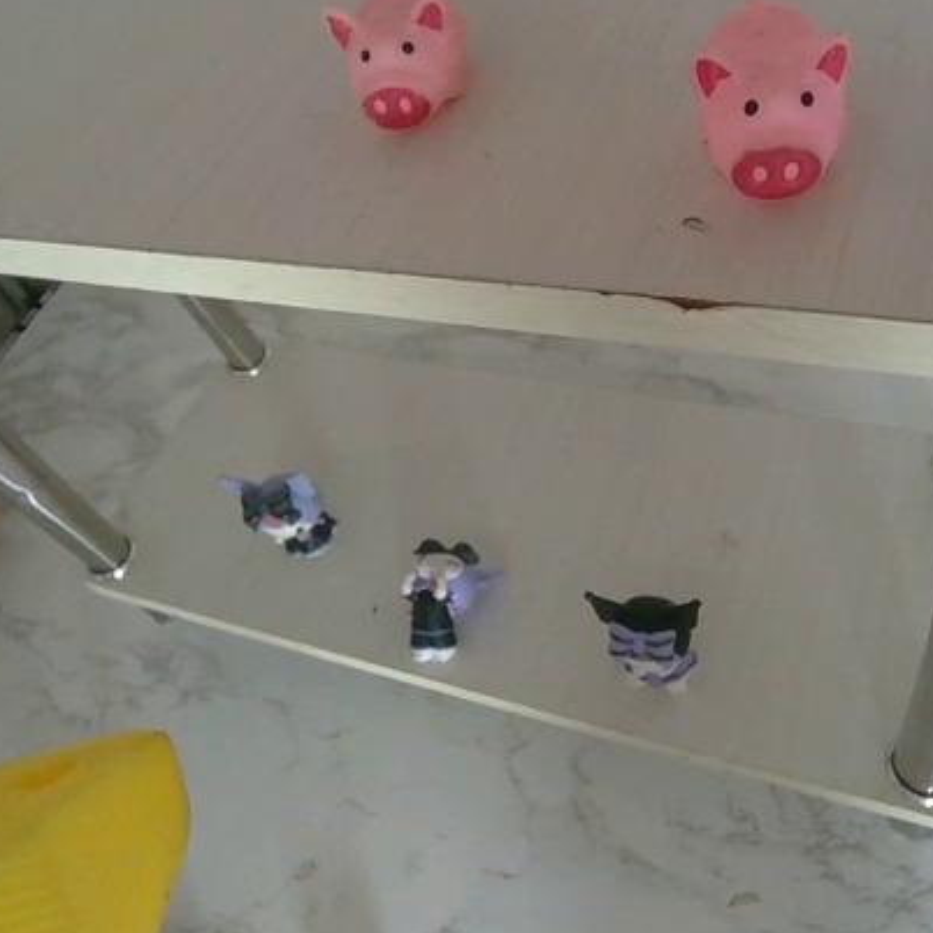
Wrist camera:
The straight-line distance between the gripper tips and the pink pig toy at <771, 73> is 5.8 inches.
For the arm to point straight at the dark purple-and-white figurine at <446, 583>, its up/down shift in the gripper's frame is 7.2 inches down.
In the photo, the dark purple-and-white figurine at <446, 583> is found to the left of the gripper.
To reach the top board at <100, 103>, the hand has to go left.
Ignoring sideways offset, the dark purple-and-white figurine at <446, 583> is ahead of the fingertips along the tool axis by 12.0 inches.
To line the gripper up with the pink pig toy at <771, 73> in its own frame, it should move 1.5 inches right and 2.4 inches up.
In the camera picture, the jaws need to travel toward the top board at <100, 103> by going up.
